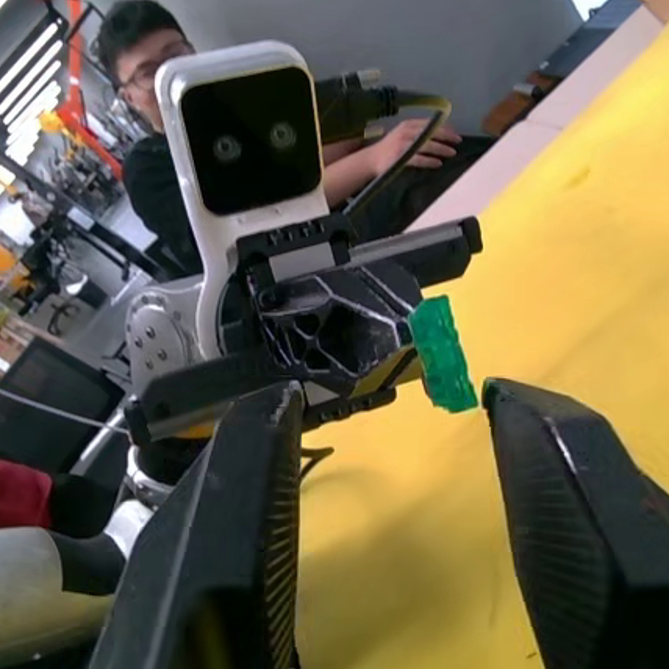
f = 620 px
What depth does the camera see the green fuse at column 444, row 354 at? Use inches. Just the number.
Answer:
4.3
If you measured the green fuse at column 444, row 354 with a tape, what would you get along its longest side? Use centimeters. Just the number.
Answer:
2.1
